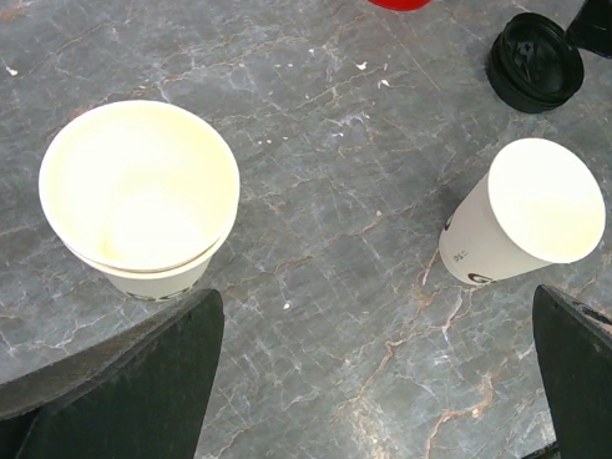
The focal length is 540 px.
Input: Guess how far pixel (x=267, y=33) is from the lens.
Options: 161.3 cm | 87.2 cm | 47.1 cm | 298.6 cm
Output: 47.1 cm
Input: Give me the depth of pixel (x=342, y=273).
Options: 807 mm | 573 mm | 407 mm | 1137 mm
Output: 407 mm
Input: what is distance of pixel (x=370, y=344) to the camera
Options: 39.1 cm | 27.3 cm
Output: 39.1 cm
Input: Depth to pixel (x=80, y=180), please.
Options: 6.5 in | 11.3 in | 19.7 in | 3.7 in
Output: 11.3 in
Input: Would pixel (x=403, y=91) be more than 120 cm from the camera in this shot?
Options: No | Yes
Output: No
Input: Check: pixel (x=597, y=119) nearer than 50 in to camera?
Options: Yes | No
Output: Yes
